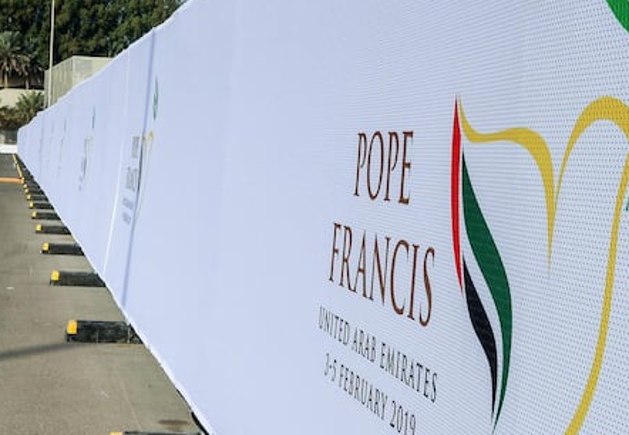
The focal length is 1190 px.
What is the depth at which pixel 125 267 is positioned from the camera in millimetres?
9466

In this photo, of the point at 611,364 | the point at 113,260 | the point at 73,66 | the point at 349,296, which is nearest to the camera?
the point at 611,364

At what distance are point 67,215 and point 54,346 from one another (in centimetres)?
938

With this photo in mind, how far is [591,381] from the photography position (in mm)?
2216

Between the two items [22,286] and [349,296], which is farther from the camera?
[22,286]

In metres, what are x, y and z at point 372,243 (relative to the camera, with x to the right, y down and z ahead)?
(0.16, 0.08, 3.41)

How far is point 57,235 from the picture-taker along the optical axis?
2052 centimetres

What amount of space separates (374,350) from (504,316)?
77 centimetres

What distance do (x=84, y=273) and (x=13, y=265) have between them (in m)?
2.34

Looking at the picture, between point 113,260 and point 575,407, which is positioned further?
point 113,260

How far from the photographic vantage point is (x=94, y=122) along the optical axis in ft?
46.4

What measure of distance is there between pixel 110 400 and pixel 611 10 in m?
5.94

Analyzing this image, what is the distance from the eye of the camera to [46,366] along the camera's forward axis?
28.5 ft

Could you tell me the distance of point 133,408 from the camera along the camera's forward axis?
7460 millimetres

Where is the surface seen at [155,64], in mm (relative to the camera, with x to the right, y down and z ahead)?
(-1158, -1118, 8620)

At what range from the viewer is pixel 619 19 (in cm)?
220

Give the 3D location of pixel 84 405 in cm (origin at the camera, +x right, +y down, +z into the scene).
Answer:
(-145, 119, 742)

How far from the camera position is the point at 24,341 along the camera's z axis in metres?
9.60

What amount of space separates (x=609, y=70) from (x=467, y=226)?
2.19 feet

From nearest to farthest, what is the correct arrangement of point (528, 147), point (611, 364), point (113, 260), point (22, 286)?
1. point (611, 364)
2. point (528, 147)
3. point (113, 260)
4. point (22, 286)

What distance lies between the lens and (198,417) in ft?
20.3

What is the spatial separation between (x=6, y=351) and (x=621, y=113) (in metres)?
7.63
